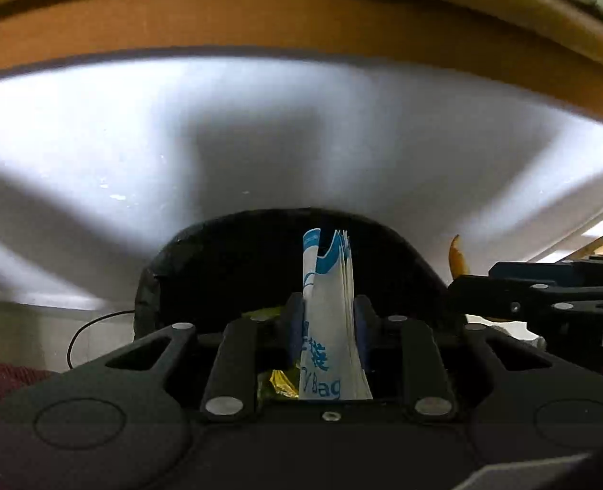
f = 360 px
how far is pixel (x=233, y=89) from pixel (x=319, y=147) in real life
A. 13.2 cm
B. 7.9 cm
B
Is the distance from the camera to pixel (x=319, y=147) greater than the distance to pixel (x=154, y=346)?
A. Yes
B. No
A
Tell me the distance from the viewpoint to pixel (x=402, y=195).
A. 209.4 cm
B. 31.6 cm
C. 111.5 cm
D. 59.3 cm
B
